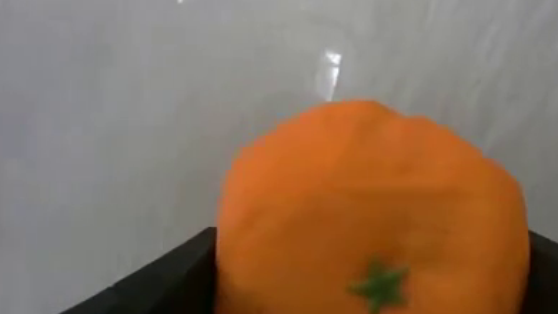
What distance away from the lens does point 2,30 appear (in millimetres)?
157

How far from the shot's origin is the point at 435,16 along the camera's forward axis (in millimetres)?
158

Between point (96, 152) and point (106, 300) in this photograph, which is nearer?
point (106, 300)

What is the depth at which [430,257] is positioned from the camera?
0.085 meters

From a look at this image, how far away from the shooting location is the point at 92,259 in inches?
6.37

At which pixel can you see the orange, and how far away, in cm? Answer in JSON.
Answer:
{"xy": [373, 266], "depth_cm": 8.5}

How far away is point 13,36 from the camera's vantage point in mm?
157

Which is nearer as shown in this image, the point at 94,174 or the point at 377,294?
the point at 377,294

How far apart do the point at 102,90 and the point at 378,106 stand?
0.100m

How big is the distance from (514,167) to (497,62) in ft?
0.128

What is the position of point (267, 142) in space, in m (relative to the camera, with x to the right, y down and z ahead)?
(-0.002, -0.003, 0.099)

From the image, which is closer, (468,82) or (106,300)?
(106,300)

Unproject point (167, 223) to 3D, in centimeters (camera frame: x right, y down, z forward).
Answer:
(-3.7, 2.3, 16.2)

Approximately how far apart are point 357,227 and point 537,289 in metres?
0.039

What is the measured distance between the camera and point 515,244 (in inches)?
3.44

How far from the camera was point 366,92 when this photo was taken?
0.524ft

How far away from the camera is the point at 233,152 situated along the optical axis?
0.160 m

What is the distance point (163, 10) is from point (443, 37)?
96 millimetres
